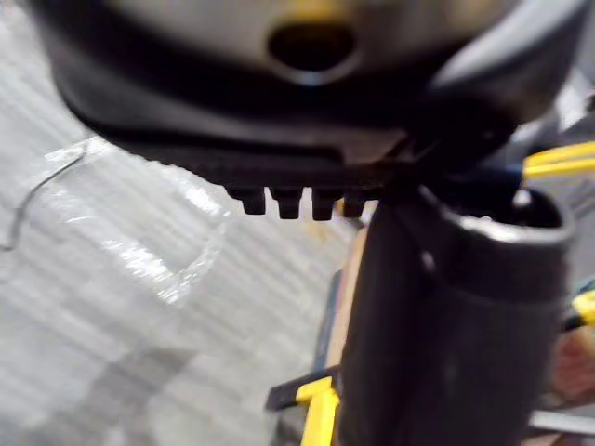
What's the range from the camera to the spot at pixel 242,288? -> approx. 88.0 centimetres
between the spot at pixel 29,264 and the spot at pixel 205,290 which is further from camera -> the spot at pixel 205,290
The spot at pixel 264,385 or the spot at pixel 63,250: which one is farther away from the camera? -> the spot at pixel 264,385
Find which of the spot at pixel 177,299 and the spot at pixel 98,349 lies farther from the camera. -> the spot at pixel 177,299
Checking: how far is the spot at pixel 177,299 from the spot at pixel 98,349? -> approx. 19.3 centimetres
